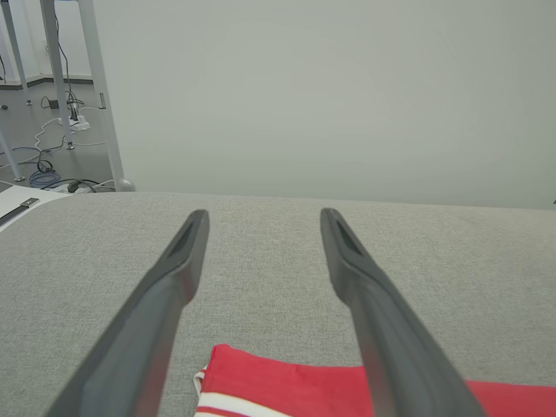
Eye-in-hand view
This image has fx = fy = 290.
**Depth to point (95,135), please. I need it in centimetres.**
Roughly 155.3cm.

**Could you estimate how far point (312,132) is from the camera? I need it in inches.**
Roughly 25.3in.

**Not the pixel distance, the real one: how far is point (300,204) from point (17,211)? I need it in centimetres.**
Roughly 72.3cm.

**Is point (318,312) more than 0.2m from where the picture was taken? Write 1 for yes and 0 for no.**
1

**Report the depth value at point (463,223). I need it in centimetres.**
Roughly 46.1cm.

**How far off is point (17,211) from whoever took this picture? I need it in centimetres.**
Roughly 64.6cm.

